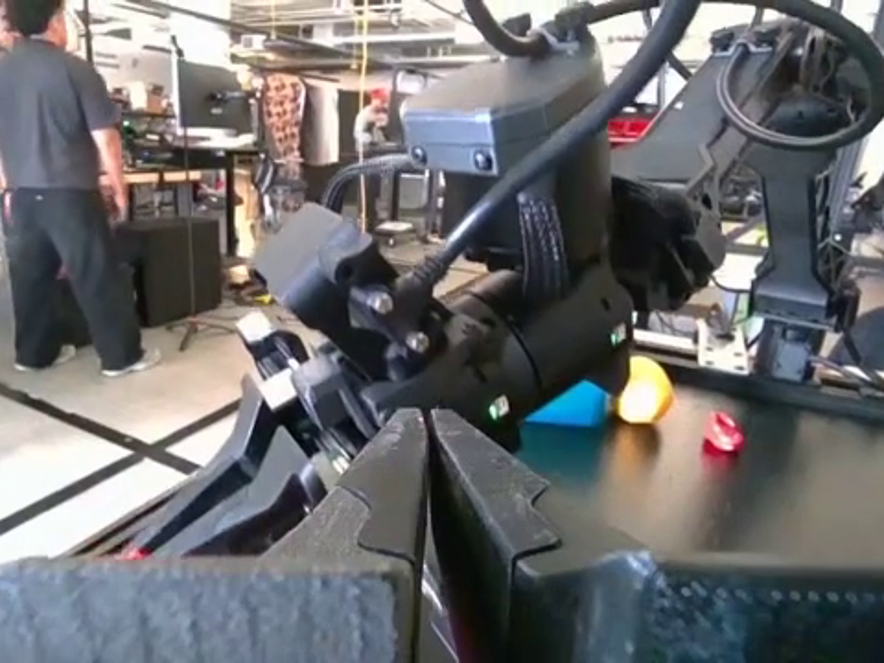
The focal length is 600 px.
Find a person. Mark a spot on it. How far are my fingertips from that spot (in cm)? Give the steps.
Where the fingertips would meet: pixel (431, 441), depth ≈ 11.0 cm
Person: pixel (61, 168), depth ≈ 223.4 cm
Ahead = object depth − fingertip depth = 223.4 − 11.0 = 212.4 cm
Right of the fingertips ≈ -119.6 cm
Down from the fingertips ≈ -65.4 cm
Total distance = √(ahead² + right² + down²) = √(212.4² + (-119.6)² + (-65.4)²) = 252.4 cm
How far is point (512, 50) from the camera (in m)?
0.186
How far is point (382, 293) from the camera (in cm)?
17.6
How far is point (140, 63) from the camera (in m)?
3.992
